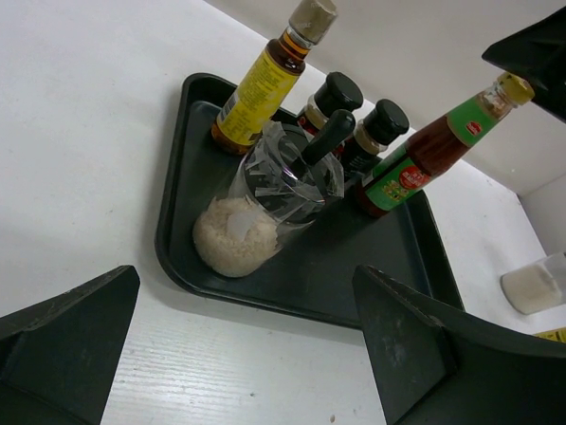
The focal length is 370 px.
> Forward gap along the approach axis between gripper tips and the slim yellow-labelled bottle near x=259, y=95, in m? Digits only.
0.203
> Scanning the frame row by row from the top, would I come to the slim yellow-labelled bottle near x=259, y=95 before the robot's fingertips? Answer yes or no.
Yes
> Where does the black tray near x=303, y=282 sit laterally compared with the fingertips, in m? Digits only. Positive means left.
-0.047
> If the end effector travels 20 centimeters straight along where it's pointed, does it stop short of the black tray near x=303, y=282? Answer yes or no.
No
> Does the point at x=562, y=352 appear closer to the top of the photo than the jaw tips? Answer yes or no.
No
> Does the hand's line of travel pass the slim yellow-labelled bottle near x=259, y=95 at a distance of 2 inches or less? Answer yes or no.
Yes
